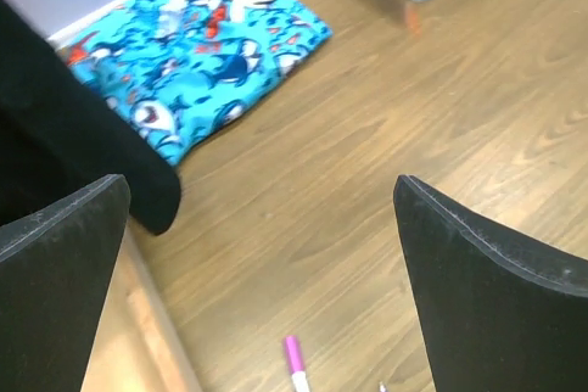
The pink cap: still ahead of the fingertips after they advance 20 mm in the direction they face?
1) No 2) Yes
2)
What's the horizontal offset of the pink cap from the tool tip in this view, in millimetres?
Right by 17 mm
